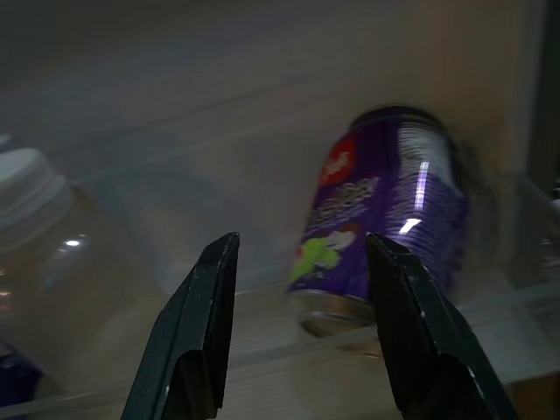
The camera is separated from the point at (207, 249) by 8.9 centimetres.
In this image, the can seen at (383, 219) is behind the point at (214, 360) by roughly 5.7 centimetres.
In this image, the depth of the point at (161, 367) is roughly 6.3 centimetres.
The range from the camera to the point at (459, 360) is 6.1 centimetres.
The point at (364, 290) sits 11.3 centimetres from the camera.
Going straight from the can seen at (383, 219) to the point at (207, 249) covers 7.1 centimetres.
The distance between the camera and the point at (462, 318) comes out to 7.1 centimetres.
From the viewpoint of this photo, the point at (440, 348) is 6.3 centimetres away.
